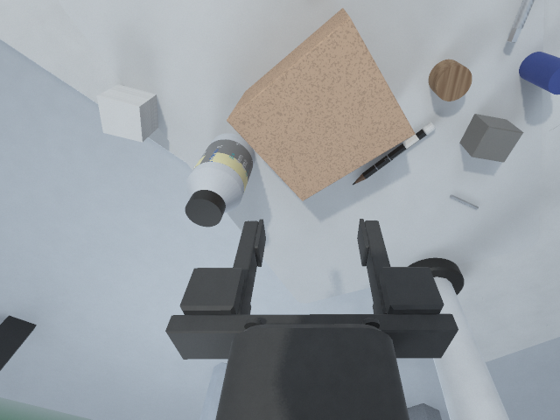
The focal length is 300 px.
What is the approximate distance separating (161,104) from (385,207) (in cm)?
27.2

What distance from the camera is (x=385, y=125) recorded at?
0.712 feet

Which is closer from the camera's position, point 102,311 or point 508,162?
point 508,162

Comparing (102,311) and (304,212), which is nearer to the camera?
(304,212)

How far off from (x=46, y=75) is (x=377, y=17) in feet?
4.290

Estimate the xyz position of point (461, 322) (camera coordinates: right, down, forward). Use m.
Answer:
(0.223, 0.137, 0.338)

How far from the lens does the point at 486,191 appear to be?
0.323 m

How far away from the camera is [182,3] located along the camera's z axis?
25.2 cm

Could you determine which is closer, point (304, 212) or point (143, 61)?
point (143, 61)

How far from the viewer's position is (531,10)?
21.7 centimetres

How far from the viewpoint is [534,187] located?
312 millimetres

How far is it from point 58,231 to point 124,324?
0.871 meters

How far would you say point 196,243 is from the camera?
160.3 centimetres

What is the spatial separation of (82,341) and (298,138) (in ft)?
9.257

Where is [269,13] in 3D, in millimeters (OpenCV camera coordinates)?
(-7, -163, 247)

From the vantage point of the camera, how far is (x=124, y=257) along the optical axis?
1.731 m

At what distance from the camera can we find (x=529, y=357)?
2.016 metres
